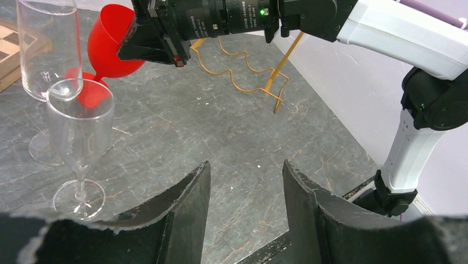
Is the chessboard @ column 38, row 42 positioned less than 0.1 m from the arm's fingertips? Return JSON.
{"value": false}
